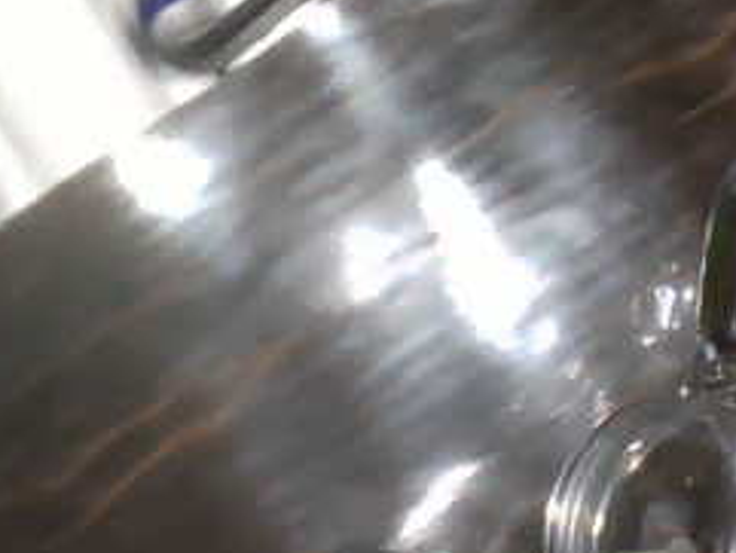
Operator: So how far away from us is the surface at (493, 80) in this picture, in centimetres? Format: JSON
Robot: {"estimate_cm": 46.9}
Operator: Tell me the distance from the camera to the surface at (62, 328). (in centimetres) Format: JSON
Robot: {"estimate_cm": 48.5}
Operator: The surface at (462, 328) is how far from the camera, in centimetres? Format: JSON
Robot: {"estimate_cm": 46.5}
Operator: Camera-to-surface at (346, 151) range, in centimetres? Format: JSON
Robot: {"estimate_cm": 47.5}
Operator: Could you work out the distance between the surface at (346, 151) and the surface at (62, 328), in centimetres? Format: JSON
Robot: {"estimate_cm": 11.5}
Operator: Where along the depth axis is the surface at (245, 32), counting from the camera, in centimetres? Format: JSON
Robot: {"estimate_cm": 48.2}
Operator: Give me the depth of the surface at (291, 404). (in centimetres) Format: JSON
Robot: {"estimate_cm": 47.2}
